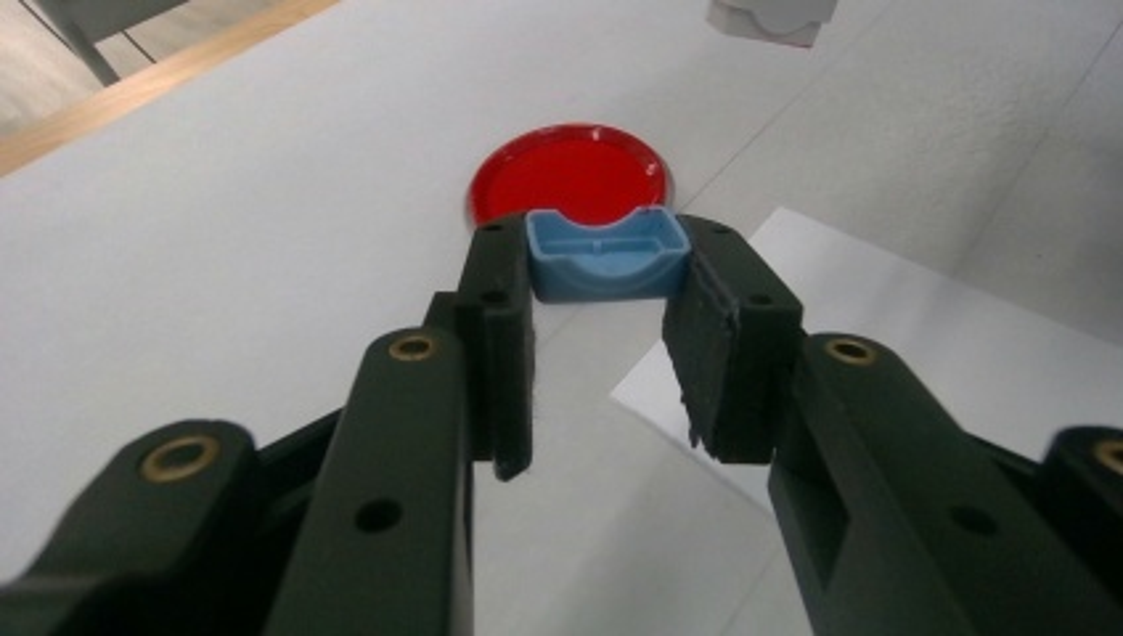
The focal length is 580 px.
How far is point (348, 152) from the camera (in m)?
0.275
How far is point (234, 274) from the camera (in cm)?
23.3
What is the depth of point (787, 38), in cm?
13.0
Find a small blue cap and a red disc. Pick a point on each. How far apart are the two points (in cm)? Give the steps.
Small blue cap: at (605, 255), depth ≈ 8.6 cm
Red disc: at (570, 173), depth ≈ 22.8 cm
Offset across the image ≈ 4.8 cm
Depth offset = 22.8 - 8.6 = 14.2 cm
Distance = √(offset across the image² + depth offset²) = √(4.8² + 14.2²) = 15.0 cm
